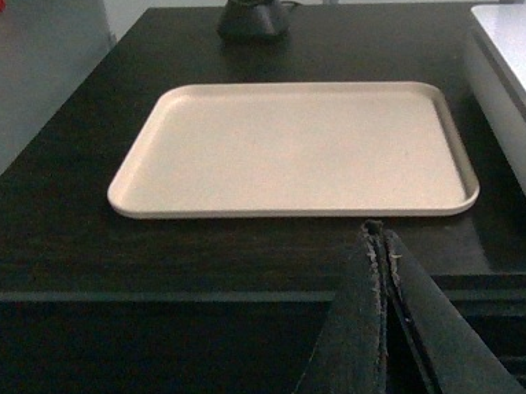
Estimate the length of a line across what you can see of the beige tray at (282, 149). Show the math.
Actual size: about 30.4 cm
Opposite edges: (129, 151), (463, 148)
Size in the image = sqrt((463 - 129)^2 + (151 - 148)^2) = 334 px
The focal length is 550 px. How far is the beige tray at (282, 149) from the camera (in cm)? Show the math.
Distance from the camera = focal length * actual size / size in the image = 550 * 30.4 / 334 = 50.1 cm
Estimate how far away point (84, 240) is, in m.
0.419
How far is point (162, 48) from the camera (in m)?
0.740
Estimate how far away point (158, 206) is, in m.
0.447
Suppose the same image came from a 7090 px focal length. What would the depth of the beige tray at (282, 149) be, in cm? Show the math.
Distance from the camera = focal length * actual size / size in the image = 7090 * 30.4 / 334 = 645.3 cm
